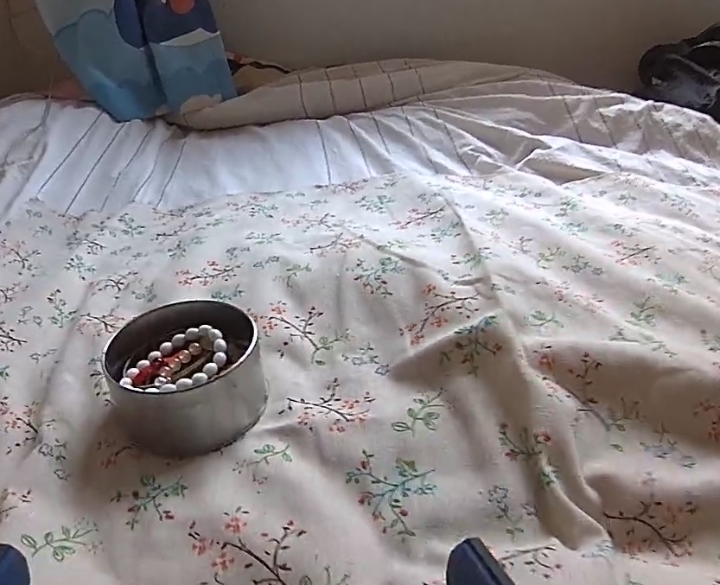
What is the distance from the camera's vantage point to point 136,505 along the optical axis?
0.246m

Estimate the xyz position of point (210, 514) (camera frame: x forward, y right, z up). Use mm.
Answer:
(240, -72, -110)

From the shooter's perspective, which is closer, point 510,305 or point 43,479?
point 43,479

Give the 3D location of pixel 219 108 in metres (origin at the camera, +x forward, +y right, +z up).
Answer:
(0.966, -0.249, 0.365)

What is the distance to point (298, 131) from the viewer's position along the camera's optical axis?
872 millimetres

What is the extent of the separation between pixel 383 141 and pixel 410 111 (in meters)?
0.130

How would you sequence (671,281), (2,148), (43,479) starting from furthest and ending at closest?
(2,148) → (671,281) → (43,479)

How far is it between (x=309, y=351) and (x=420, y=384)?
0.285ft

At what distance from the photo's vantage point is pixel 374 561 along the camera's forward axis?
8.57 inches

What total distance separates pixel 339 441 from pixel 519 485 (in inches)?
4.00

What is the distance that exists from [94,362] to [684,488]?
0.392 metres

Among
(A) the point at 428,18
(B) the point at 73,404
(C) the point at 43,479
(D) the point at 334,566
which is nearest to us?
(D) the point at 334,566

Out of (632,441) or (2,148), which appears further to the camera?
(2,148)

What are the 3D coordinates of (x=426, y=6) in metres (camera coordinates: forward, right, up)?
(1.042, 0.176, 0.627)

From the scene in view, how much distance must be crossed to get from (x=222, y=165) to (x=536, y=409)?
65.3 cm

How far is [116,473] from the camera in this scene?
26.9 cm

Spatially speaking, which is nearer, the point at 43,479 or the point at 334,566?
the point at 334,566

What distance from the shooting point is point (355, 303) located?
398mm

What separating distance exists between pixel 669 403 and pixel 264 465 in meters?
0.238

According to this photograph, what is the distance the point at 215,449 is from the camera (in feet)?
0.962

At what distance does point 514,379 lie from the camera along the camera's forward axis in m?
0.284

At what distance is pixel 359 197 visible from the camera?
0.622 meters

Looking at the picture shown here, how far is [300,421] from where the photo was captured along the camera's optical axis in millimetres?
300
